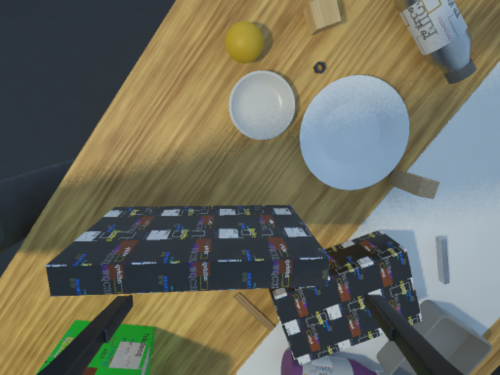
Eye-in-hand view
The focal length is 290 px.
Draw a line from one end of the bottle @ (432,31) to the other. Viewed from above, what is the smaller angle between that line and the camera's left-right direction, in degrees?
52
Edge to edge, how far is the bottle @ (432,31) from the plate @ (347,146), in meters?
0.049
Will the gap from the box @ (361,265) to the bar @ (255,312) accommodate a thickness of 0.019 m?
No
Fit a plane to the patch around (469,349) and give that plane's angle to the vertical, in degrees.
0
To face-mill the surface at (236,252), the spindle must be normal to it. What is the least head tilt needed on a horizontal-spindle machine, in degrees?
0
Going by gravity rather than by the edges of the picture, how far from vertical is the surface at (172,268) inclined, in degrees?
89
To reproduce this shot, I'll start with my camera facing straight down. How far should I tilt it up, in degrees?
15
